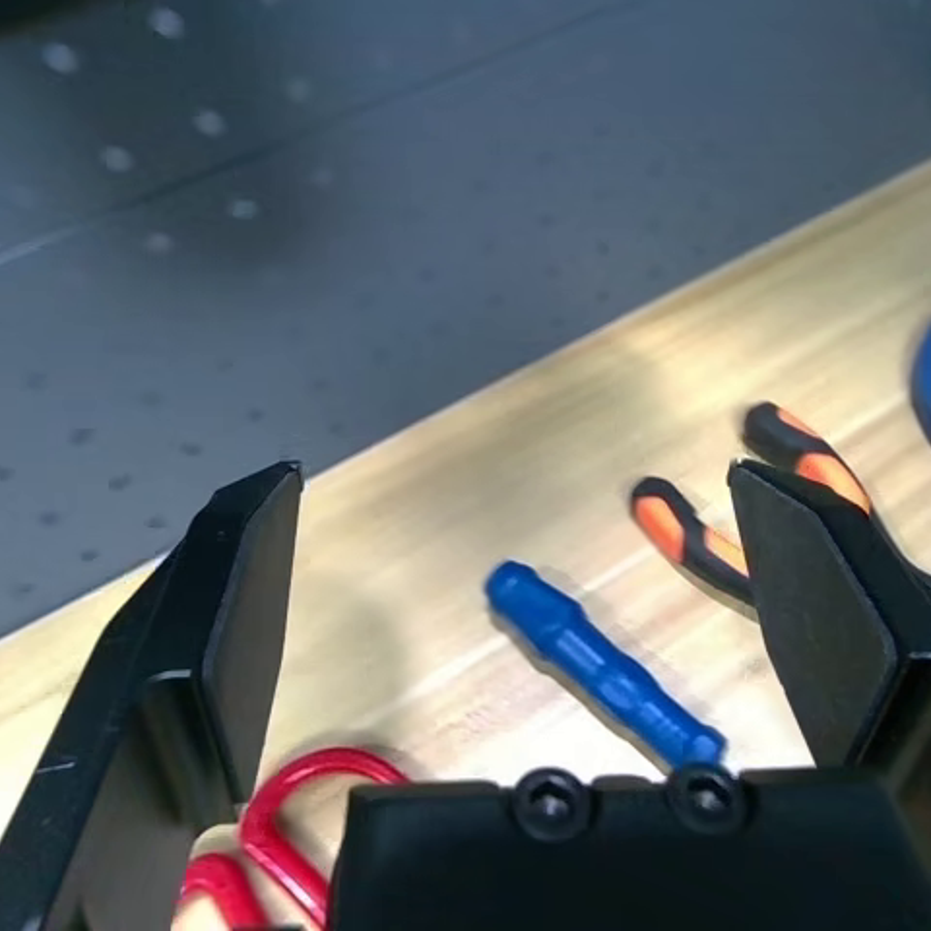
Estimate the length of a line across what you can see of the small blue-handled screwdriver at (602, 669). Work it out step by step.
Real span: about 1.5 cm
Edge pixels: (585, 689), (620, 651)
Span in pixels = sqrt((620 - 585)^2 + (689 - 651)^2) = 52 px
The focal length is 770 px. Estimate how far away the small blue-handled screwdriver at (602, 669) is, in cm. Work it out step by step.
Distance = focal length * real span / span in pixels = 770 * 1.5 / 52 = 22.2 cm
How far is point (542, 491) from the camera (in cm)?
28.4
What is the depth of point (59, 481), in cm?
23.4
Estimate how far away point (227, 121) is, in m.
0.192
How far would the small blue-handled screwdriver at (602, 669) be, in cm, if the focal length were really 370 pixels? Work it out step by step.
Distance = focal length * real span / span in pixels = 370 * 1.5 / 52 = 10.7 cm
